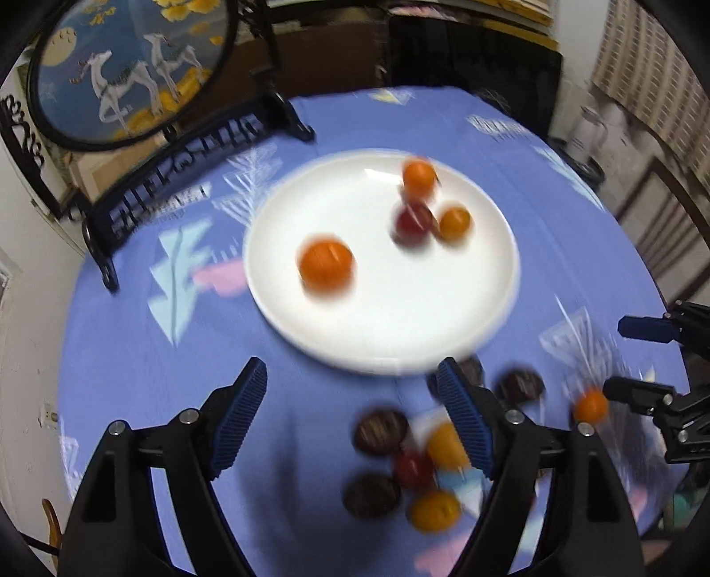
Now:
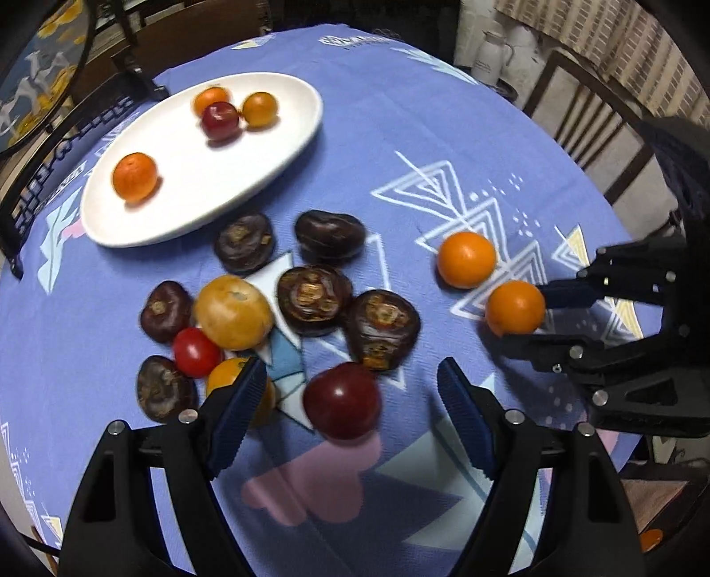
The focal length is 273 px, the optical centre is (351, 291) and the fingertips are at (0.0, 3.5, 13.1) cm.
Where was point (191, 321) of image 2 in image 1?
[408, 442]
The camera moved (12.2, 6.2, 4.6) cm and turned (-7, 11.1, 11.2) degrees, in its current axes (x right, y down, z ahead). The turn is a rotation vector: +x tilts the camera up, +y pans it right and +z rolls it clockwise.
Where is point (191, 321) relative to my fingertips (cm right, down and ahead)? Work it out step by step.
In image 1: (408, 442)
Lens distortion: too large to triangulate
Depth by eye: about 14.5 cm
Right of the camera: about -9.8 cm
Down from the camera: about 1.8 cm
Offset = (right, down, depth) - fingertips = (-9.8, 1.8, 14.5) - (0.0, 3.5, 13.1) = (-9.8, -1.7, 1.4) cm
Between the fingers? no
